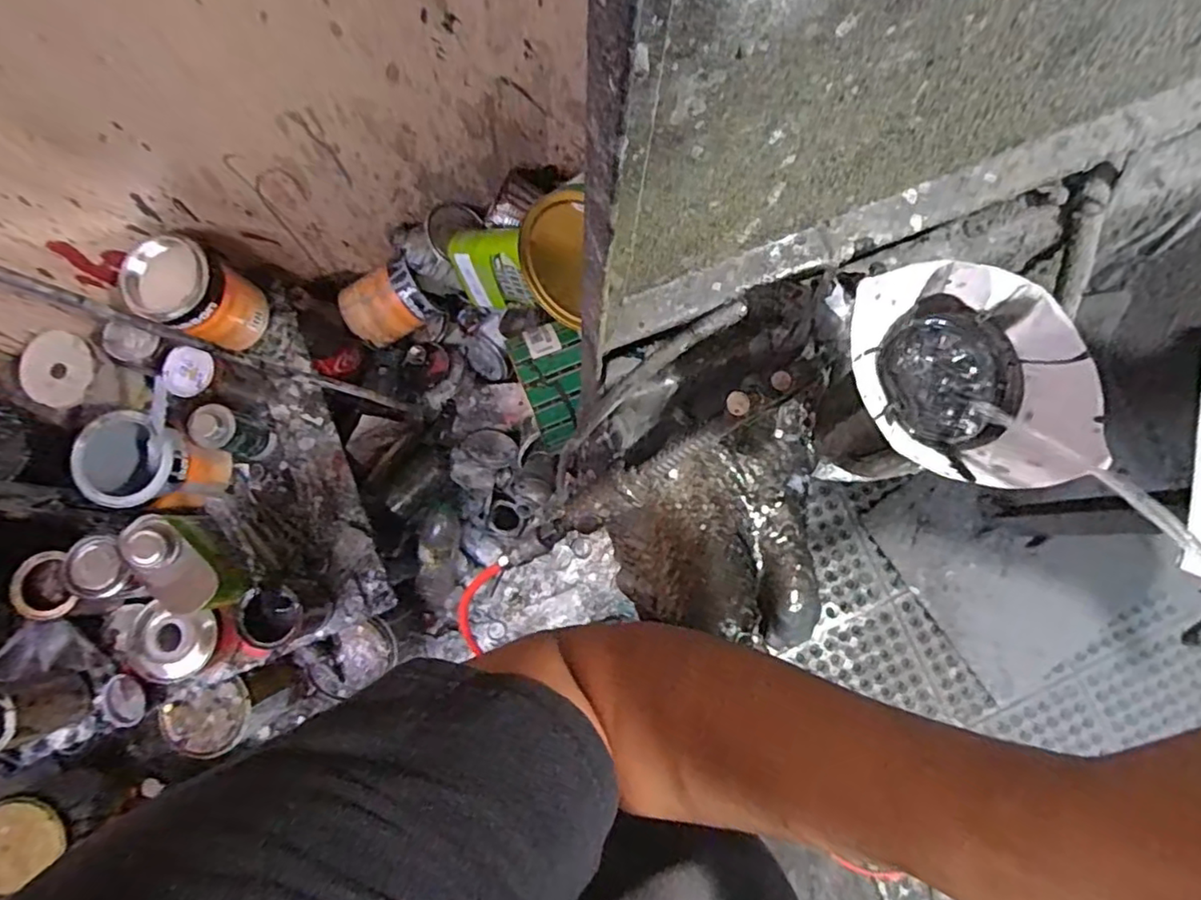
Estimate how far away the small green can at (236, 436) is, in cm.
78.9
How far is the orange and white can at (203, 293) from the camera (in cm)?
79.6
